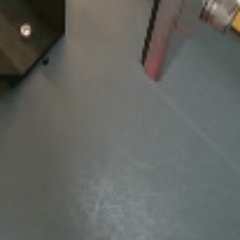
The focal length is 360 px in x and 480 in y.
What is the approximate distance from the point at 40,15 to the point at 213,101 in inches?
6.79

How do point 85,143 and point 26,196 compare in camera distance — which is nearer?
point 26,196

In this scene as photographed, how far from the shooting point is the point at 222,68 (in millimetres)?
363

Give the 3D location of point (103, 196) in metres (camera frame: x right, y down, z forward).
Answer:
(-0.014, 0.046, 0.304)

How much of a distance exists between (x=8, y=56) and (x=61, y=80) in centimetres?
5.3

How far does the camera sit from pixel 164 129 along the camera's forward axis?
0.33m

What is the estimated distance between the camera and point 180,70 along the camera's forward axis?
1.167ft

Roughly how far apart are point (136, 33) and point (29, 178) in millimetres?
150

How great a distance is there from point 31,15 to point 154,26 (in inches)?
9.59

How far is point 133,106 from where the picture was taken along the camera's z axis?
0.34 meters

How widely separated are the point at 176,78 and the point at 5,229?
0.18 metres

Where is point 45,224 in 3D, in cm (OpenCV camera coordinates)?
(-5.9, 6.1, 29.0)

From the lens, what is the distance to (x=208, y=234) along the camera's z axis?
12.14 inches

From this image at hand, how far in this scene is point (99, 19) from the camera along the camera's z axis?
36.3 cm

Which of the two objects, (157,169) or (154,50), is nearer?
(154,50)

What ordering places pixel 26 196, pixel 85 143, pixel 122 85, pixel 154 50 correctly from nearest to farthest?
pixel 154 50
pixel 26 196
pixel 85 143
pixel 122 85

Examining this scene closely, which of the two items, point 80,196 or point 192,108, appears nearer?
point 80,196

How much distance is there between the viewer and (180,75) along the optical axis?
0.35 m

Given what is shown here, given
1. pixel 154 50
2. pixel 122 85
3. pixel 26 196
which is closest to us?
pixel 154 50

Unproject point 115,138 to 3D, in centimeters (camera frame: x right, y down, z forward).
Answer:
(-0.5, 1.2, 32.2)

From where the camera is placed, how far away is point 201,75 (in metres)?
0.36

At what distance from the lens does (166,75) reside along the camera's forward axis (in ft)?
1.15

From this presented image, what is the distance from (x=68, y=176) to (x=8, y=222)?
0.06 meters
